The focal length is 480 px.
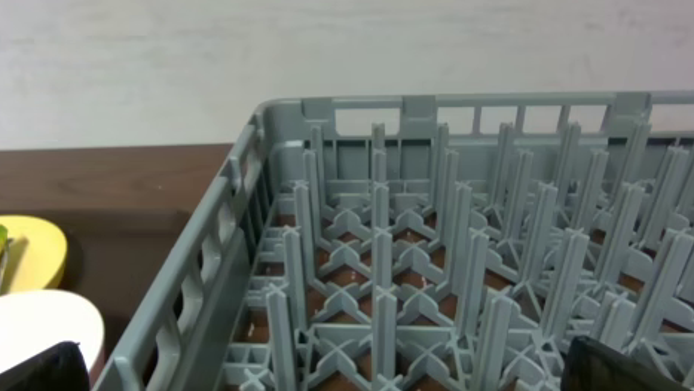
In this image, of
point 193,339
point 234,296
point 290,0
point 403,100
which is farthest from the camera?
point 290,0

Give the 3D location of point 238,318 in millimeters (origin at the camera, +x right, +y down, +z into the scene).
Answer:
(-73, 83, 318)

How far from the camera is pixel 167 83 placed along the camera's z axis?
1.897 ft

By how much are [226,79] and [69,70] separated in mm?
195

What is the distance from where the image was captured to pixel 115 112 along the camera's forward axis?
0.594 metres

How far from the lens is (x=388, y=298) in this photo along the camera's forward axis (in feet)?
0.745

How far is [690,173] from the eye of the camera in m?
0.427

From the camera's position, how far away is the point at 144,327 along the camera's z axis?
0.202m

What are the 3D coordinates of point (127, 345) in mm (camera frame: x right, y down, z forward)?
(-90, 62, 191)

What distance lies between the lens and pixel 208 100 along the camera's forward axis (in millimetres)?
588

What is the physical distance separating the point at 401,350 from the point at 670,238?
0.162 meters

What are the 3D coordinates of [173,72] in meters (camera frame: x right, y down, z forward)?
(-0.211, -0.149, 0.571)

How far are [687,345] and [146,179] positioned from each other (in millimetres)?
506

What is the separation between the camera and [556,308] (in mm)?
293

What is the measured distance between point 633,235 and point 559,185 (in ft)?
0.261

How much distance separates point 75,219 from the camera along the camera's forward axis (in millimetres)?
460

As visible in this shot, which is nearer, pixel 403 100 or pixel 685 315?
pixel 685 315

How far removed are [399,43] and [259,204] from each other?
27.4 centimetres

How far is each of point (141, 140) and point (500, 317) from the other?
52.9 centimetres

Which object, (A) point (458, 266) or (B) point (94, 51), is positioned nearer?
(A) point (458, 266)

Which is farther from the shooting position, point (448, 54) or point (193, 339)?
point (448, 54)

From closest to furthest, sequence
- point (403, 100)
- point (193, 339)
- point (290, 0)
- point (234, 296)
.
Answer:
point (193, 339) → point (234, 296) → point (403, 100) → point (290, 0)

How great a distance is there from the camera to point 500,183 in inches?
17.98
